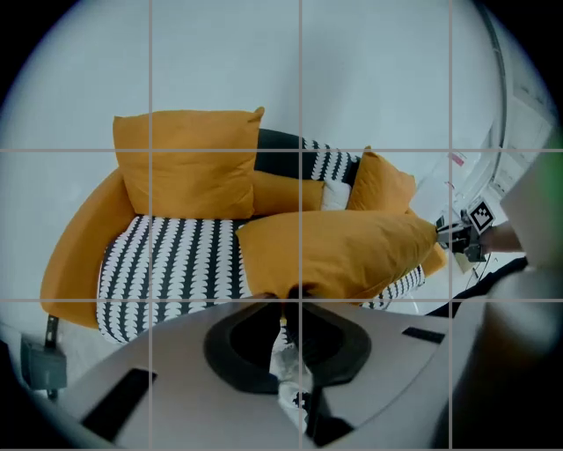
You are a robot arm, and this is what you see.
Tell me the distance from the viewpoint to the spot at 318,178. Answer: Around 60.1 centimeters
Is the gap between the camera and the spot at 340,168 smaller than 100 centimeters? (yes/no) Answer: Yes
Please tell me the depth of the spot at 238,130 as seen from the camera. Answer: Around 29.9 centimeters
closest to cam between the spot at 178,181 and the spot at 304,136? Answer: The spot at 178,181
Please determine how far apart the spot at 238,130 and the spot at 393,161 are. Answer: Around 98.6 centimeters
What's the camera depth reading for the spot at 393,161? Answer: Around 69.0 centimeters
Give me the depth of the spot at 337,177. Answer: Around 62.4 centimeters
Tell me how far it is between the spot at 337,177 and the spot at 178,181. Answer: Around 67.5 centimeters
